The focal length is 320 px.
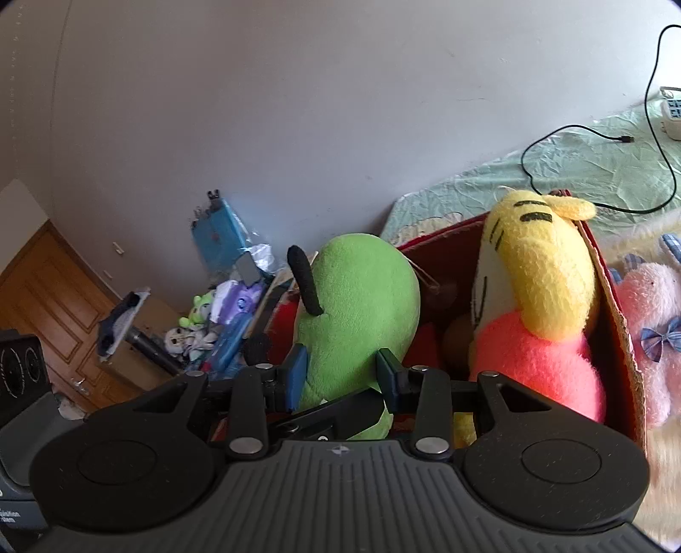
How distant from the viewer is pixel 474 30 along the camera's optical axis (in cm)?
36.8

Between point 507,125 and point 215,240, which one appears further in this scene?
point 215,240

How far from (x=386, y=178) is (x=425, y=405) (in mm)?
624

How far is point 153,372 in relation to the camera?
951 millimetres

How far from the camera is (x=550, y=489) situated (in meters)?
0.038

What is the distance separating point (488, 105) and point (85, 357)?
263.4 centimetres

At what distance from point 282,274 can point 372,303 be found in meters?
0.610

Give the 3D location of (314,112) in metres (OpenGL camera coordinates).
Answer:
(-0.057, 0.333, -0.587)

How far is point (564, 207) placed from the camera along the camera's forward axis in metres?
0.135

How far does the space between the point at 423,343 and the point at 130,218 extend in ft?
4.380

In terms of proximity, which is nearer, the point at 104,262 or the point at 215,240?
the point at 215,240

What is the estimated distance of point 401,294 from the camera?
5.76 inches

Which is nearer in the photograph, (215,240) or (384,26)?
(384,26)

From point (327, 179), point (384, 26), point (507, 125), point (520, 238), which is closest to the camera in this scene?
point (520, 238)

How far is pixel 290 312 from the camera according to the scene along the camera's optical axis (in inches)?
13.02

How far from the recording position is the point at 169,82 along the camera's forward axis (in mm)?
616

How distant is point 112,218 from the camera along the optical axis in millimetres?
1205

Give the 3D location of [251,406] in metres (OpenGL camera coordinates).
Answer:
(-0.022, -0.032, -0.070)

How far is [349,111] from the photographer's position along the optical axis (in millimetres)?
563

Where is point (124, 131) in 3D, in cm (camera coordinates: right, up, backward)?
(-71.8, 47.7, -78.2)

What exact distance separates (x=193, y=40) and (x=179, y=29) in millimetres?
56

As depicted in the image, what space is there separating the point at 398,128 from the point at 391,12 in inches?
9.10

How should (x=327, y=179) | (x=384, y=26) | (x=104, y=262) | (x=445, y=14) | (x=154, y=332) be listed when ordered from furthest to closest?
(x=104, y=262) > (x=154, y=332) > (x=327, y=179) > (x=384, y=26) > (x=445, y=14)
